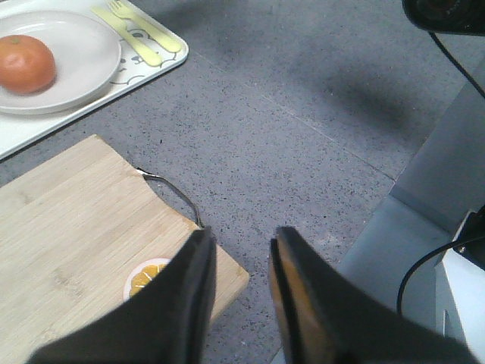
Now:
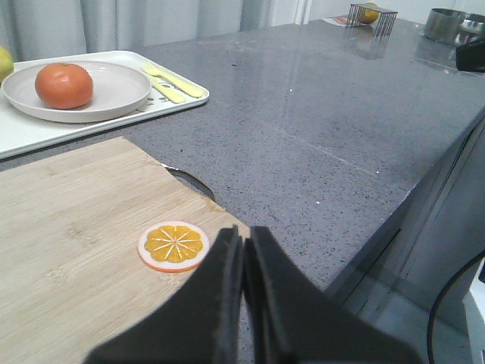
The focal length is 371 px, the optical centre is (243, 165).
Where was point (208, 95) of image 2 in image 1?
[186, 49]
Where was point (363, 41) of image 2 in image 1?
out of view
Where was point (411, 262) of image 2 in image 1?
hidden
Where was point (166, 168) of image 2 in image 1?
[145, 178]
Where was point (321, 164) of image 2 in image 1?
[309, 149]
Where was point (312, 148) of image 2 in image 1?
[301, 124]
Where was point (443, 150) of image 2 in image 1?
[441, 113]
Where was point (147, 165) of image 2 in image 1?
[125, 178]
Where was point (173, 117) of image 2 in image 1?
[149, 88]
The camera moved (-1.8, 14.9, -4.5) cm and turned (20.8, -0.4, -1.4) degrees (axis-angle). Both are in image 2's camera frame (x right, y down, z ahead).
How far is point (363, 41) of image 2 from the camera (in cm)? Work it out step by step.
Match in image 1: out of view, so can't triangulate
Depth ≈ 112.4 cm
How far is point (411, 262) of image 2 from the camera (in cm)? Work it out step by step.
Match in image 1: hidden, so can't triangulate
Depth ≈ 131.8 cm
